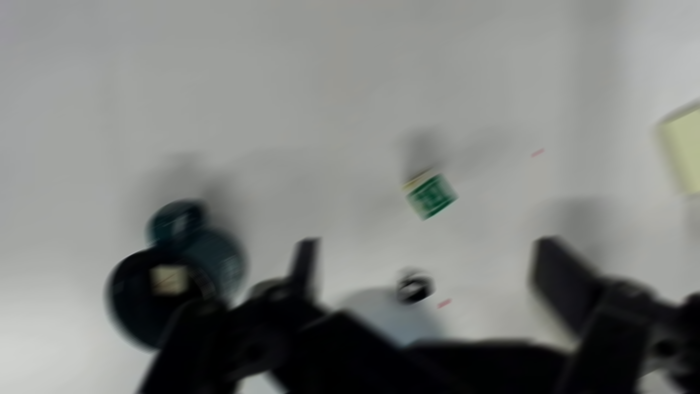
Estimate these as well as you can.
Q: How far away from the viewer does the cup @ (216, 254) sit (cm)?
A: 39.8
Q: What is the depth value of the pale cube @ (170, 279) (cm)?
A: 41.4
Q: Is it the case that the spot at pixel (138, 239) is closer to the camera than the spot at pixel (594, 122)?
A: nope
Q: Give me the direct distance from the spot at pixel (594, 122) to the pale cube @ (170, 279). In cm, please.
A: 45.5
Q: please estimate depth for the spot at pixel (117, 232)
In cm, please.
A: 45.9
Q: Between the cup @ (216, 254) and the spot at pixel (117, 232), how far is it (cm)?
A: 14.8
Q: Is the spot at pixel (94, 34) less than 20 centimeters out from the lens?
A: nope
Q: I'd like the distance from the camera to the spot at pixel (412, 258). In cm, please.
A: 44.0
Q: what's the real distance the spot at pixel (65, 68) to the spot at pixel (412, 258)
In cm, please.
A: 41.8
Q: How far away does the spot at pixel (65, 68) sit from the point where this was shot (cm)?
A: 42.0
